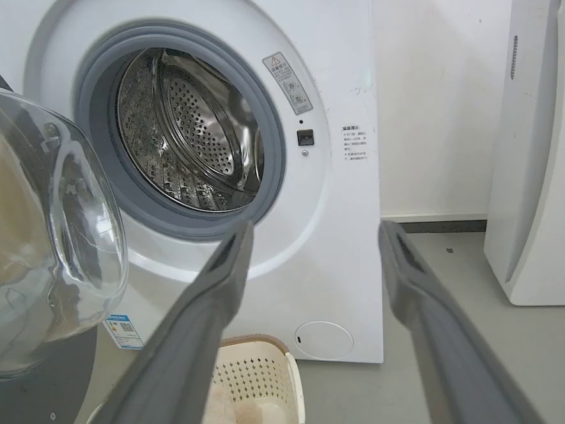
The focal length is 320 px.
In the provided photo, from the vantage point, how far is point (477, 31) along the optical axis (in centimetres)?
71.9

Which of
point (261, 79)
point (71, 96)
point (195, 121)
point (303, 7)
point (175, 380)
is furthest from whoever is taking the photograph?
point (195, 121)

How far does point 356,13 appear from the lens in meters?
0.339

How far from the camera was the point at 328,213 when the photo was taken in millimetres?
466

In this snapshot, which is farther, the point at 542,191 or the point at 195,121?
the point at 195,121

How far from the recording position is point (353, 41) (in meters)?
0.352

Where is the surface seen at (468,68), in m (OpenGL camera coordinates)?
(0.474, 0.368, -0.759)

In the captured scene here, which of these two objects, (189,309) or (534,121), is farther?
(534,121)

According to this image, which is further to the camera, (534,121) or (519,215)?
(519,215)

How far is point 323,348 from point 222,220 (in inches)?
12.49

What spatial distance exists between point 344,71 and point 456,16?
58.1 cm

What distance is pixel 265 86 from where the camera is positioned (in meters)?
0.418

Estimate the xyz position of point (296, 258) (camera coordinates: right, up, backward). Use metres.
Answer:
(0.023, -0.076, -0.520)

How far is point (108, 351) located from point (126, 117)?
23.17 inches

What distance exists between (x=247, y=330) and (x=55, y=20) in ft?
1.916

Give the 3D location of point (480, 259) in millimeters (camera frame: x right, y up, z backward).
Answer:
(564, -136, -846)

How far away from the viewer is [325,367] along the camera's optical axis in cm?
65.2

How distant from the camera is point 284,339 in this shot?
0.622 metres

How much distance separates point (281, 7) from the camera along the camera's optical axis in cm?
35.5

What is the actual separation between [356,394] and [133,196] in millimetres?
553

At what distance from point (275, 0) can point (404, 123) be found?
61.5 centimetres

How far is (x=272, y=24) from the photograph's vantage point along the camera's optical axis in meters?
0.373

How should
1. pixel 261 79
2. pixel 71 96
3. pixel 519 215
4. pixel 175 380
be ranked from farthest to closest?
1. pixel 519 215
2. pixel 71 96
3. pixel 261 79
4. pixel 175 380
